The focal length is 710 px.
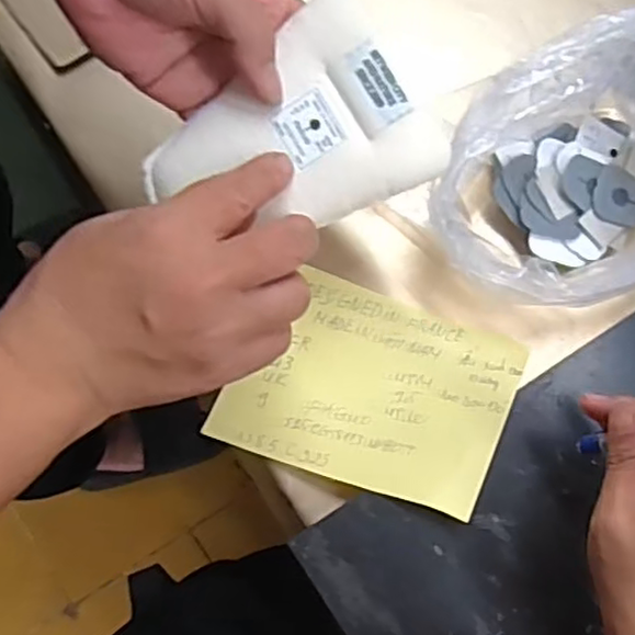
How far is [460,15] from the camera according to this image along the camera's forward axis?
1.549ft

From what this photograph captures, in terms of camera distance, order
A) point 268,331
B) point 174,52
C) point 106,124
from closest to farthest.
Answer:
point 268,331
point 174,52
point 106,124

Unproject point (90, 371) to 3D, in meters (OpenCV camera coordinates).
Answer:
(-0.085, 0.024, 0.295)

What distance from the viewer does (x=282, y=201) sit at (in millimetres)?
353

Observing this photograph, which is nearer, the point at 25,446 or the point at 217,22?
the point at 25,446

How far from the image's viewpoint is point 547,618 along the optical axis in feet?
1.144

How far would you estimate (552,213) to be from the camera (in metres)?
0.417

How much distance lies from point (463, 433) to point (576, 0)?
11.70 inches

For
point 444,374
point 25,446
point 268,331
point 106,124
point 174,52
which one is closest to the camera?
point 25,446

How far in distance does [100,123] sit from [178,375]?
0.227 metres

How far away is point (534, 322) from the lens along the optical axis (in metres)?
0.426

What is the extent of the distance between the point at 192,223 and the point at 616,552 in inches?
8.76

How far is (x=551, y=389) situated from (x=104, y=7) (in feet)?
0.918

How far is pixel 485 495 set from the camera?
37.2cm

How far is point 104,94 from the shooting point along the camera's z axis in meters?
0.476

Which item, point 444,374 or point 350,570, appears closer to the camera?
point 350,570

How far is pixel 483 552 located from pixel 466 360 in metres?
0.110

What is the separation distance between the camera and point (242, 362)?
0.313 m

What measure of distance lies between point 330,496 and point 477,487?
0.084 meters

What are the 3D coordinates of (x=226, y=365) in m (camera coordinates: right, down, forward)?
(-0.036, 0.023, 0.308)

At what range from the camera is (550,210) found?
0.417 meters

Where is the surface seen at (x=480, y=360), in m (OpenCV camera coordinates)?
(0.096, 0.026, 0.402)

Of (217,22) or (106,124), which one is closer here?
(217,22)
